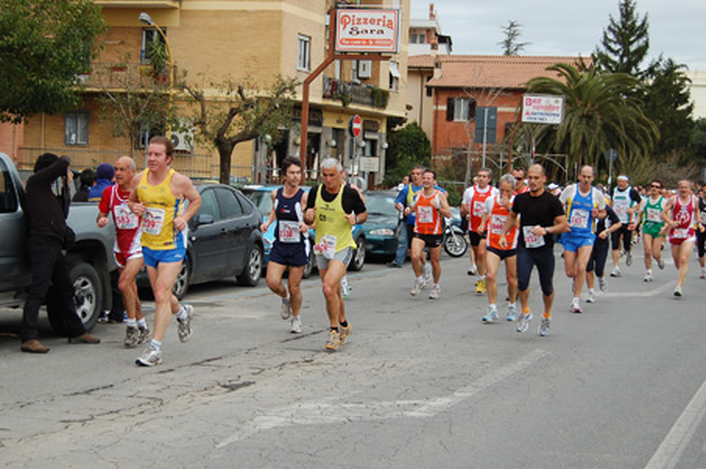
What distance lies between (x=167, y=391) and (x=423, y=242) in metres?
8.45

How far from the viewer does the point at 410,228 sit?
59.3 ft

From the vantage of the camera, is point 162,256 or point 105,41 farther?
point 105,41

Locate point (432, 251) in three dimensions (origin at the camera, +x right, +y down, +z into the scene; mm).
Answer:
(1266, 273, 16175)

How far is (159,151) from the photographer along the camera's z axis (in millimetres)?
9367

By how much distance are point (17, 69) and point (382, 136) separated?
96.9 ft

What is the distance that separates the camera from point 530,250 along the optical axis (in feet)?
39.5

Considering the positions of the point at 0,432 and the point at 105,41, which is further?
the point at 105,41

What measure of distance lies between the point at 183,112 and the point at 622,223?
20984 mm

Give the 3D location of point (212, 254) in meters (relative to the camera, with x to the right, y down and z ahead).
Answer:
(-2.06, 0.30, 14.87)

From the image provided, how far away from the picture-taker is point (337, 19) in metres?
29.5

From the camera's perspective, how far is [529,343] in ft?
37.4

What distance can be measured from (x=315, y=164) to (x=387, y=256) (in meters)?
14.8

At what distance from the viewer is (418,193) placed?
1624 centimetres

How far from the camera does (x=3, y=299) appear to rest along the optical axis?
9.85 meters

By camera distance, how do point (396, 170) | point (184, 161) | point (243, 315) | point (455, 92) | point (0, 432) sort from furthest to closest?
point (455, 92)
point (396, 170)
point (184, 161)
point (243, 315)
point (0, 432)

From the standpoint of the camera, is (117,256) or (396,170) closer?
(117,256)

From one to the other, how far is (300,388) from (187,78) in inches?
1228

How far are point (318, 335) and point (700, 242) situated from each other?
1194 centimetres

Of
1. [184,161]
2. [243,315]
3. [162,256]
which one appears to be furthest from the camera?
[184,161]

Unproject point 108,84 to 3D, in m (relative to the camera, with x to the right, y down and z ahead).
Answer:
(-9.15, -5.60, 37.98)

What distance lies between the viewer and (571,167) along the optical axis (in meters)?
57.6

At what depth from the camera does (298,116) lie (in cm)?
3969
